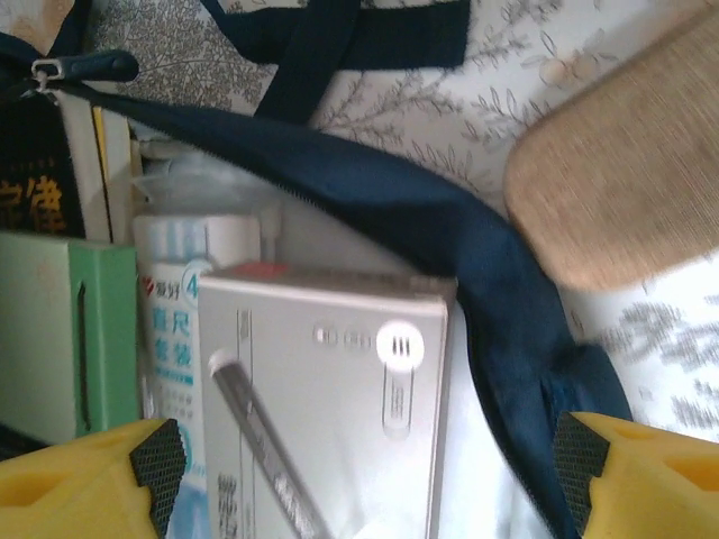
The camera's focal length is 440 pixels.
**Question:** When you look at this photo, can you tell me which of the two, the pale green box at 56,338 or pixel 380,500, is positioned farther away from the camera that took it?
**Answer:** pale green box at 56,338

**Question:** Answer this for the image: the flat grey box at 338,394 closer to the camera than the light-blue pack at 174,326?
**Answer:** yes

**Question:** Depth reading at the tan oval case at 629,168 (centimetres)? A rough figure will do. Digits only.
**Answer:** 12

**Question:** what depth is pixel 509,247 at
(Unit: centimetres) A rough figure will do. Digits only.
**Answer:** 14

